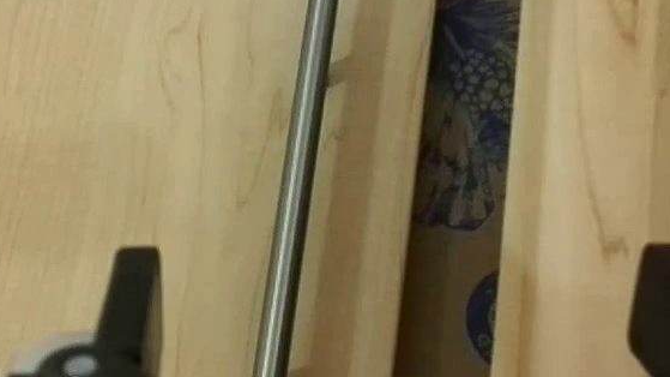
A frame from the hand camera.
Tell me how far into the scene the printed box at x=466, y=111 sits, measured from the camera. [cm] 39.2 centimetres
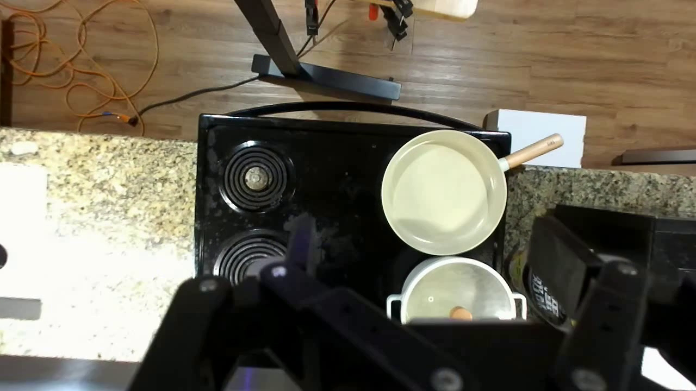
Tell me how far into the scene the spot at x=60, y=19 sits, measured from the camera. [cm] 174.9 centimetres
